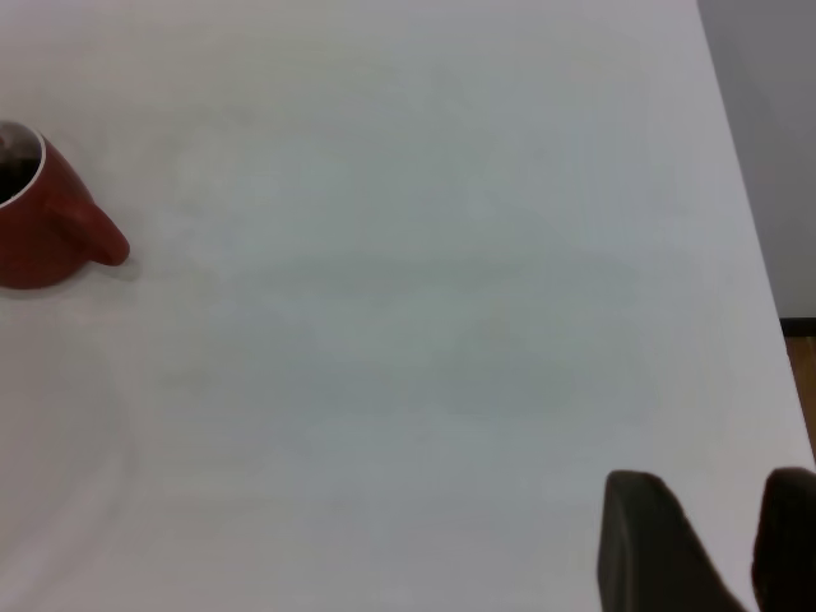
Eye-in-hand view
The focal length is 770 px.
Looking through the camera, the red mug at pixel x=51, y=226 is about 491 millimetres away.
